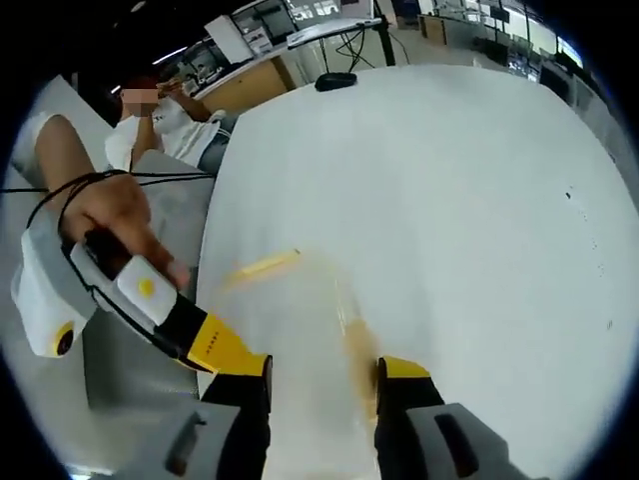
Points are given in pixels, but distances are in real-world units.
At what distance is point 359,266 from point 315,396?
13.6 centimetres

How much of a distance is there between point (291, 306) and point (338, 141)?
24.3cm

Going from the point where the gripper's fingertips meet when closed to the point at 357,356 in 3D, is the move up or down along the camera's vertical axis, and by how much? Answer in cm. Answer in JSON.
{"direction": "down", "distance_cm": 3.5}

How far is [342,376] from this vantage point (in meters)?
0.17

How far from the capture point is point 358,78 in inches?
14.45

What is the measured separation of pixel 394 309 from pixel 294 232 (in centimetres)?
14.1

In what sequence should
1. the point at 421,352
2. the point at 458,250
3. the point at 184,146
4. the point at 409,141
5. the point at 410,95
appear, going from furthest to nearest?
1. the point at 184,146
2. the point at 410,95
3. the point at 409,141
4. the point at 458,250
5. the point at 421,352

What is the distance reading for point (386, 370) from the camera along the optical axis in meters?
0.10

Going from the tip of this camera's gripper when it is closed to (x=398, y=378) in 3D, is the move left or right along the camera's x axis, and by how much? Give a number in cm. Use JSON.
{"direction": "right", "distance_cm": 2.7}

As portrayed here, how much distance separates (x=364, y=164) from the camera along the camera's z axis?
0.25m

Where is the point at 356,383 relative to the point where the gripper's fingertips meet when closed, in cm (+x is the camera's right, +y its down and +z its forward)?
(2.1, 5.9, 3.5)

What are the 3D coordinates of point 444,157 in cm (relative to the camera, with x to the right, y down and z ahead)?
(16.1, -12.8, 21.9)

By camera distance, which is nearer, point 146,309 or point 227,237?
point 146,309

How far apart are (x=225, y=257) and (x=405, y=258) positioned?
227 mm

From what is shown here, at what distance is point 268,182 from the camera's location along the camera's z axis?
29.7cm

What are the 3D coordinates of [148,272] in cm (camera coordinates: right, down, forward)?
(-8.3, 0.8, 7.6)

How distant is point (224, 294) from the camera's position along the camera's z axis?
0.807 feet

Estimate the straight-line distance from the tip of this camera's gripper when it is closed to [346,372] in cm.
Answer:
6.7

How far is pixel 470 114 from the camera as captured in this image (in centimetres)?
23.2

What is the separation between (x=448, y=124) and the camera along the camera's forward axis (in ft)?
0.78

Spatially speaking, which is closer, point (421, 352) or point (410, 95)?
point (421, 352)

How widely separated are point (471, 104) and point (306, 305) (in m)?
0.45

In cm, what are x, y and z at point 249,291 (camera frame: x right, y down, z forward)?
(-8.5, 4.2, 23.5)

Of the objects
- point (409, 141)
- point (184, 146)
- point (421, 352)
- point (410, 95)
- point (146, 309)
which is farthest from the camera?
point (184, 146)

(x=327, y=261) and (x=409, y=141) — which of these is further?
(x=409, y=141)

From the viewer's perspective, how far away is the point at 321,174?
26.6 cm
